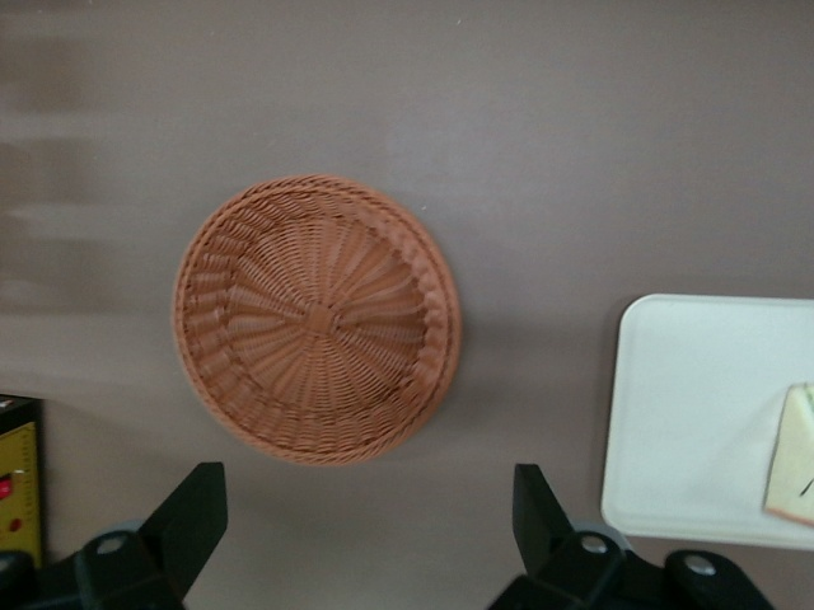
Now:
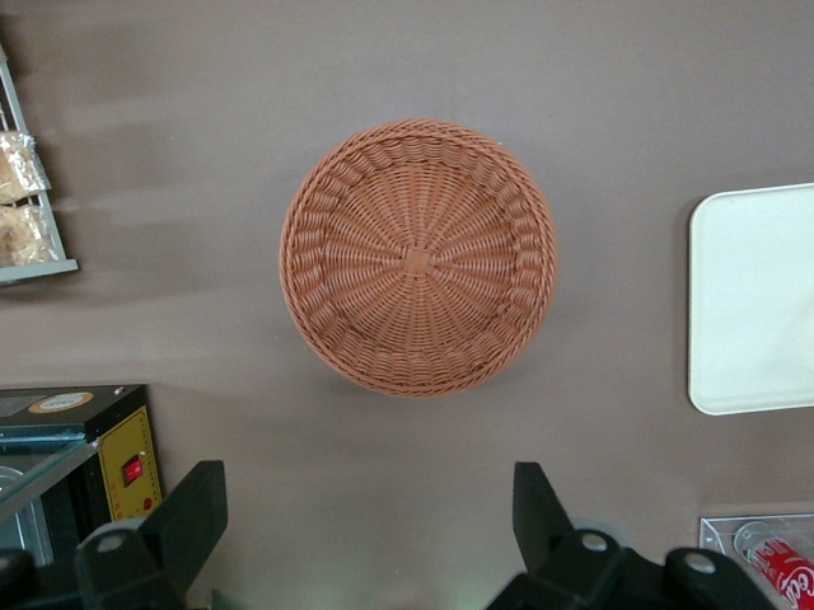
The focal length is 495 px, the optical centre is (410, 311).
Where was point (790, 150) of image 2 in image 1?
[740, 259]
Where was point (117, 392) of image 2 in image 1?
[4, 404]
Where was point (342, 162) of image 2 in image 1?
[247, 208]
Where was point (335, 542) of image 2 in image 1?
[210, 594]
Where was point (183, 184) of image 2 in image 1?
[101, 205]
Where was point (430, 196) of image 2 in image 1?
[342, 253]
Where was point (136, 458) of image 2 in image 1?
[8, 476]
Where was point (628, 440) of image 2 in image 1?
hidden
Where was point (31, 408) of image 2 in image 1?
out of view
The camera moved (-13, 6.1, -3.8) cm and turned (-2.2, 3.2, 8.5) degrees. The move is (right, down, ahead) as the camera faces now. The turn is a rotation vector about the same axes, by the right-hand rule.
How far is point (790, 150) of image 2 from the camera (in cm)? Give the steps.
Match in image 1: (740, 259)
Lens distortion: small
Without the rotation = (740, 259) rotated by (2.2, -3.2, -8.5) degrees = (691, 197)
Shift in x = 691 - 790 = -99 px
Pixels from centre = 691 - 410 = 281 px
Depth = (focal length * move right - pixels from centre * move ahead) / shift = (495 * (-13) - 281 * (-3.8)) / (-99) = (-6435 - (-1067.8)) / (-99) = -5367.2 / (-99) = 54.2 cm
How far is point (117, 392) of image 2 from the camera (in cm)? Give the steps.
Match in image 1: (4, 404)
Lens distortion: small
Without the rotation = (4, 404) rotated by (2.2, -3.2, -8.5) degrees = (-22, 452)
Shift in x = -22 - 117 = -139 px
Pixels from centre = -22 - 410 = -432 px
Depth = (focal length * move right - pixels from centre * move ahead) / shift = (495 * (-13) - (-432) * (-3.8)) / (-139) = (-6435 - 1641.6) / (-139) = -8076.6 / (-139) = 58.1 cm
